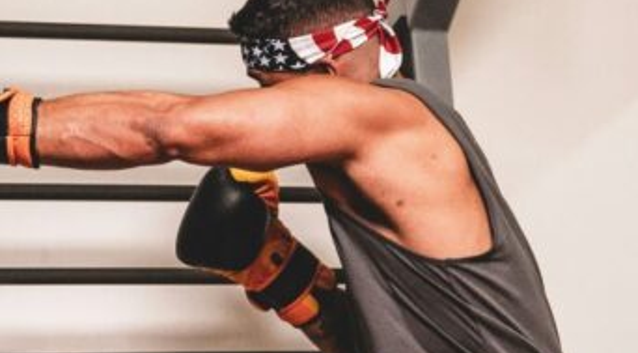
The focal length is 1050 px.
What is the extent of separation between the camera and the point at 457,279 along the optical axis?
1.55 meters

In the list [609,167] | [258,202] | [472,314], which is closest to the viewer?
[472,314]

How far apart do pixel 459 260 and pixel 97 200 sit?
908 millimetres

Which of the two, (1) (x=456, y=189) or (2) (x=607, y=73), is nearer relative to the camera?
(1) (x=456, y=189)

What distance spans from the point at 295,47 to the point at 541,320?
59cm

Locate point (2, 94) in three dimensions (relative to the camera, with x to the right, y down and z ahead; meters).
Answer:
(-0.44, -0.11, 1.43)

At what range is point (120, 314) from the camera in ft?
7.31

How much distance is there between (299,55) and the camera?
175 centimetres

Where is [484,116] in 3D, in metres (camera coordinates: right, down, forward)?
(0.40, -0.14, 2.60)

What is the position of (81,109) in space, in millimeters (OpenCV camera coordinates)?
(-336, -95, 1464)

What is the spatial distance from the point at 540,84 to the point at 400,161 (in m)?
1.17

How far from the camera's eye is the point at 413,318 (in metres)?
1.58

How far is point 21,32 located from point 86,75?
8.4 inches

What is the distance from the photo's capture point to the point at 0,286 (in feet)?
7.12

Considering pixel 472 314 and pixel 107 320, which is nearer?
pixel 472 314

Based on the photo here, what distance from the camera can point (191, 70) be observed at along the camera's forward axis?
94.7 inches

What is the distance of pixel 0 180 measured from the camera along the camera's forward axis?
2228 mm

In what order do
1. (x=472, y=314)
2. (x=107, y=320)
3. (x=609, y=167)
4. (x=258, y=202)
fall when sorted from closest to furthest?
(x=472, y=314), (x=258, y=202), (x=107, y=320), (x=609, y=167)

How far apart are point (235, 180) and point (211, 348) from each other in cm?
52

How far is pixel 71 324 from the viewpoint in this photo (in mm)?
2190

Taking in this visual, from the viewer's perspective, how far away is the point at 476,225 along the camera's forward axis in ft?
5.26

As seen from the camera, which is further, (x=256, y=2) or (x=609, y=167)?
(x=609, y=167)

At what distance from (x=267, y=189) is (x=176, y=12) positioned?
2.10 feet
